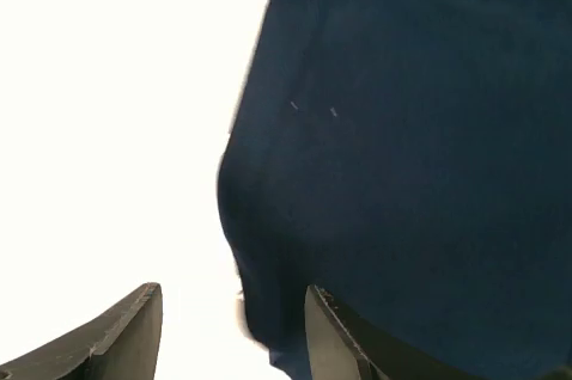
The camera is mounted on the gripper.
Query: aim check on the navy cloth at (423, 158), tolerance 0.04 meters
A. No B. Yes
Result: A. No
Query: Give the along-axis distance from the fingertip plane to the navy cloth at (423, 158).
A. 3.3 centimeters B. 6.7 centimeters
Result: B. 6.7 centimeters
